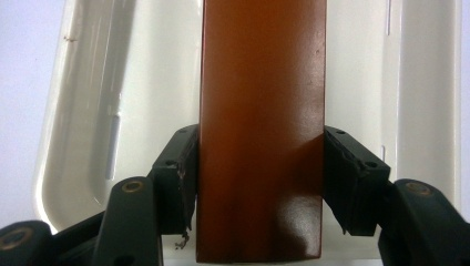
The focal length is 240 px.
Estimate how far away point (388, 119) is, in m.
0.167
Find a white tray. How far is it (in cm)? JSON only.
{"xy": [124, 95], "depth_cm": 13.6}
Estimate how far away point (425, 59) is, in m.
0.153
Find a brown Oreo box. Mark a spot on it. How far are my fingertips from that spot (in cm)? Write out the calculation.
Where the fingertips would meet: pixel (253, 146), depth ≈ 11.2 cm
Brown Oreo box: pixel (258, 226), depth ≈ 8.2 cm
Ahead = object depth - fingertip depth = 8.2 - 11.2 = -3.0 cm
Right of the fingertips ≈ -0.1 cm
Down from the fingertips ≈ 2.5 cm
Total distance = √(ahead² + right² + down²) = √((-3.0)² + (-0.1)² + 2.5²) = 3.9 cm
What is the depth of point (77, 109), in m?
0.109
